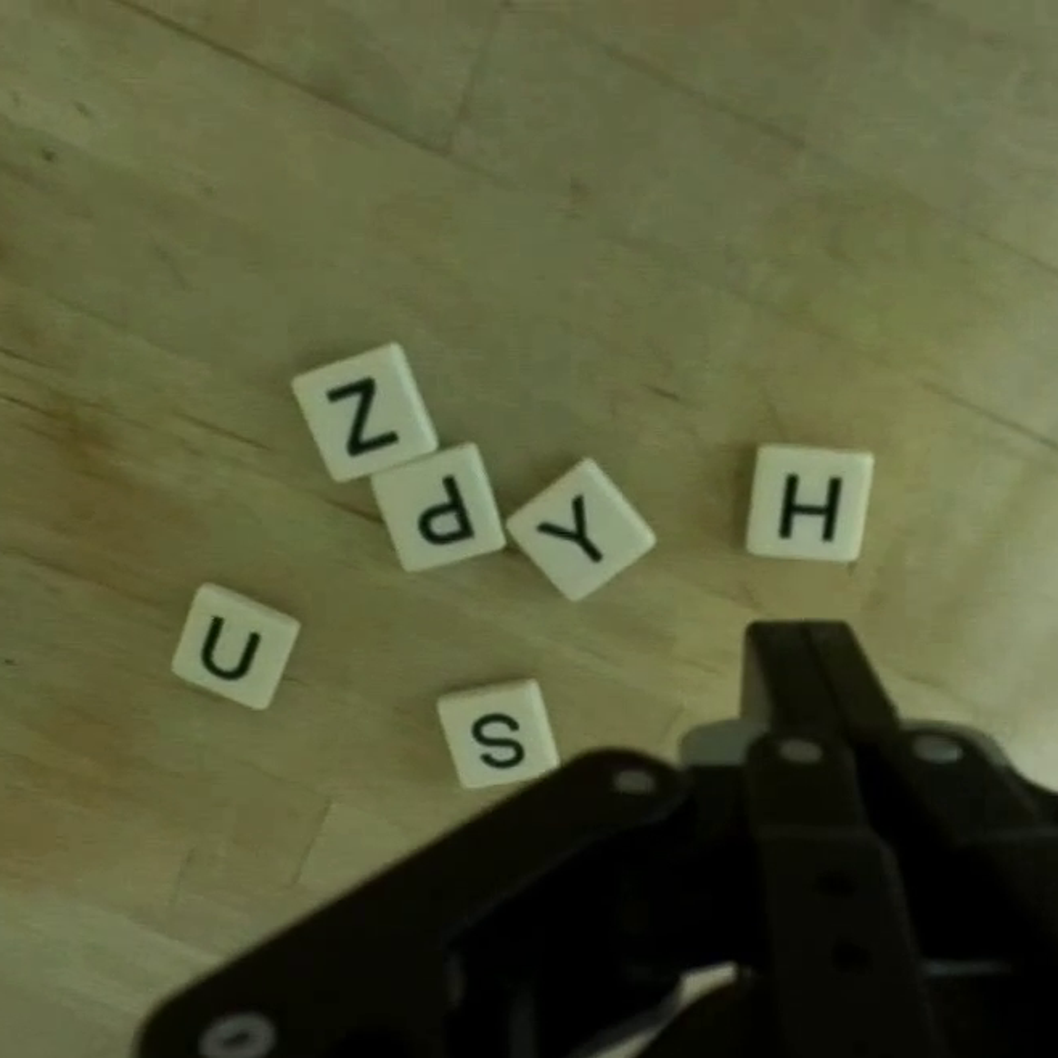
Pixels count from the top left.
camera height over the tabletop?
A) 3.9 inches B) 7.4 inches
B
